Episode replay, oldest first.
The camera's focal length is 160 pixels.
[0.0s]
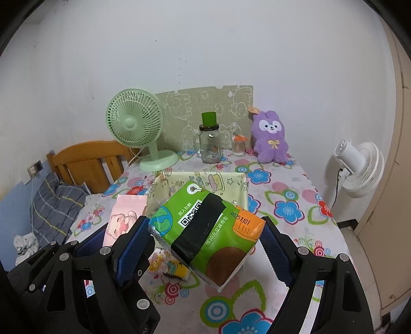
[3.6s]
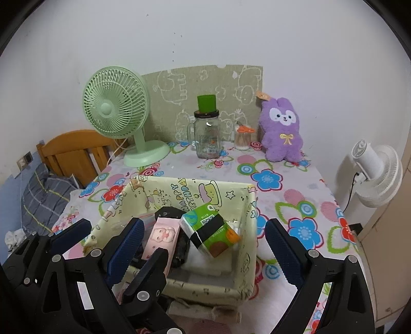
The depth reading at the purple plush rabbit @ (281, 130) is sixteen inches.
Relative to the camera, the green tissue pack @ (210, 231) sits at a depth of eight inches.
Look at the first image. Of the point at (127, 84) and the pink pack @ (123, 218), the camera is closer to the pink pack @ (123, 218).
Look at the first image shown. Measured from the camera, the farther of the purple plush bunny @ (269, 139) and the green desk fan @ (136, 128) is the purple plush bunny.
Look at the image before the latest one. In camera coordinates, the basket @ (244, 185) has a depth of eleven inches.
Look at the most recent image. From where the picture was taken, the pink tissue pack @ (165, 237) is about eight inches away.
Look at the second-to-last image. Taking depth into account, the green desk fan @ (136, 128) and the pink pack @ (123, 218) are sixteen inches apart.
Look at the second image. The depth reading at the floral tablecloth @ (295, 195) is twelve inches.
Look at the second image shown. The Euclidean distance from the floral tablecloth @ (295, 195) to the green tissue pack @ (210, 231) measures nine inches.
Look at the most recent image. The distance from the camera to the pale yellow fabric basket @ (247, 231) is six inches.
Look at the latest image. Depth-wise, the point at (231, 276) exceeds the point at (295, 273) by five inches.
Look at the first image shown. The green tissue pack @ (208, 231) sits four inches from the camera.
